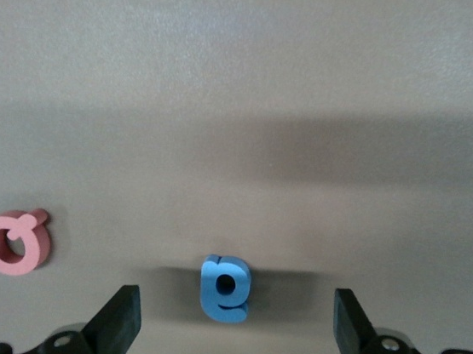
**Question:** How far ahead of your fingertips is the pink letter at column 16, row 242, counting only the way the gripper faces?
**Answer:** 0.7 centimetres in the pointing direction.

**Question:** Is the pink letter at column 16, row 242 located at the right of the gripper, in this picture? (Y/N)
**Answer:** N.

